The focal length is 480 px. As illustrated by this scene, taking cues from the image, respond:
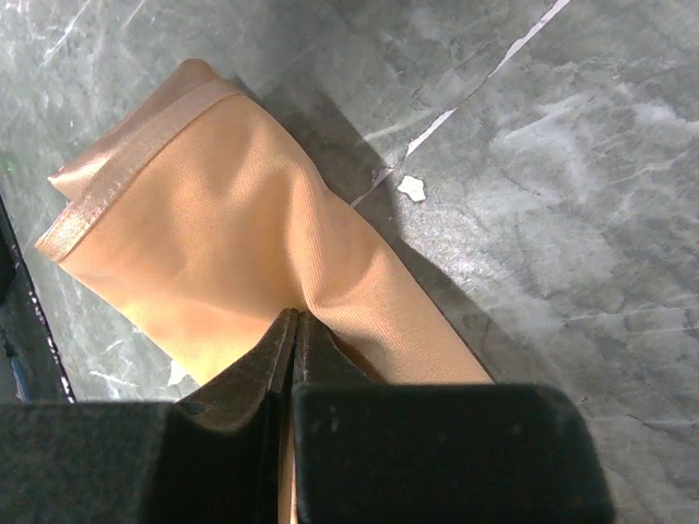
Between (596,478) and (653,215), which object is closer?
(596,478)

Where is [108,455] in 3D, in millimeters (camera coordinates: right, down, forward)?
(-16, 13, 30)

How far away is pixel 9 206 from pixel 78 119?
123 millimetres

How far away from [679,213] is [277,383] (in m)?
0.09

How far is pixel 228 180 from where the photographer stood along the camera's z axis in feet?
0.43

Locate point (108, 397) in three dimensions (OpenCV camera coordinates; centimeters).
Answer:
(-13.4, 7.5, 25.4)

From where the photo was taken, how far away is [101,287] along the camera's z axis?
14.4cm

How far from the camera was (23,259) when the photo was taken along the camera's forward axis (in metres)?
0.31

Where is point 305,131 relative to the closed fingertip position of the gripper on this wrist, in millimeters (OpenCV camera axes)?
(1, -60, 5)

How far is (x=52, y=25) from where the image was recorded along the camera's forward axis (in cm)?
24.7

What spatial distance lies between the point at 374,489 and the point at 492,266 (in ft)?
0.33

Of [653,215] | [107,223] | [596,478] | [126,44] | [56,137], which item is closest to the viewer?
[596,478]

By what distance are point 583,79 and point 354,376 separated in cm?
8.2

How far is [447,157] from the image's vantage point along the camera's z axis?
12.7 centimetres

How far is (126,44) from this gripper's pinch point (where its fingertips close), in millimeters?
157

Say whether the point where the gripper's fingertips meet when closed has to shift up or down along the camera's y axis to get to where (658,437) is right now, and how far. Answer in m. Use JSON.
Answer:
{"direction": "down", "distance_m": 0.020}

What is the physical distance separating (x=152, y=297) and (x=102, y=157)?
1.86 inches

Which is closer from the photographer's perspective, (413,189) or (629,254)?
(629,254)

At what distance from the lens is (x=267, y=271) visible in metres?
0.14

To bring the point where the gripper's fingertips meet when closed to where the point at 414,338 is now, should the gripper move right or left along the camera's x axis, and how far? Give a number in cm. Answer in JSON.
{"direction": "right", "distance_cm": 3.2}

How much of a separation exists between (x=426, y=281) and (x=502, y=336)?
0.03 m

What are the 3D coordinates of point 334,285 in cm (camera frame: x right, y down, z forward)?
(-0.4, 0.6, 12.8)

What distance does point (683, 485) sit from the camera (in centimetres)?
10.5

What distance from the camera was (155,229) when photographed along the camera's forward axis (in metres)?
0.13

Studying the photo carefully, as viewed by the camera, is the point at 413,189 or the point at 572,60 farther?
the point at 413,189

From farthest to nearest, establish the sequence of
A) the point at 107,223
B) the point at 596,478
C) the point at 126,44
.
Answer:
the point at 126,44 > the point at 107,223 > the point at 596,478

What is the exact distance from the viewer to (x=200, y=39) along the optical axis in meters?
0.18
